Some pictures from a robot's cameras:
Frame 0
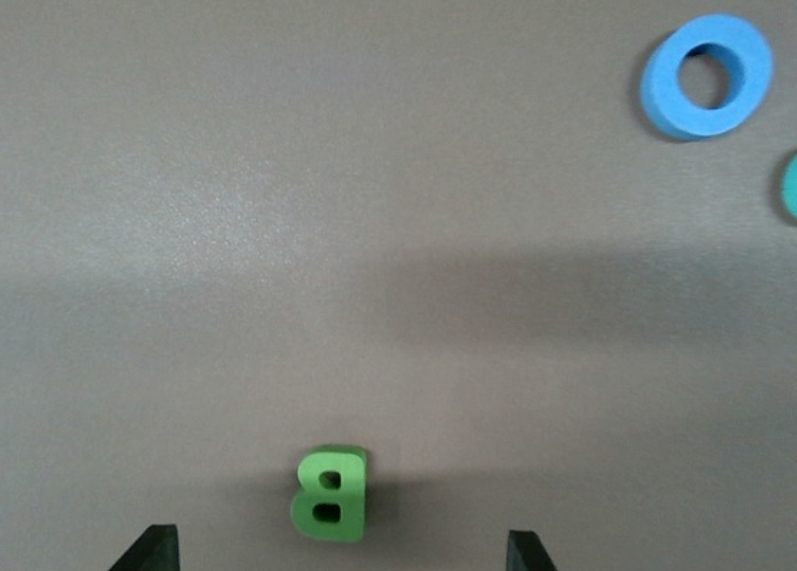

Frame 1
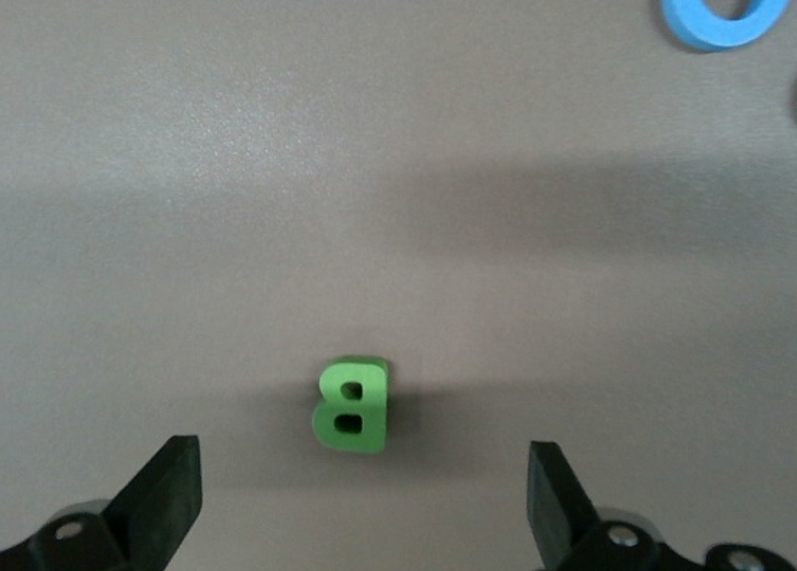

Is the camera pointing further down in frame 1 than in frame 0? yes
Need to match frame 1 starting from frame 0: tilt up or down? down
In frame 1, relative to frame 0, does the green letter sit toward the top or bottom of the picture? top
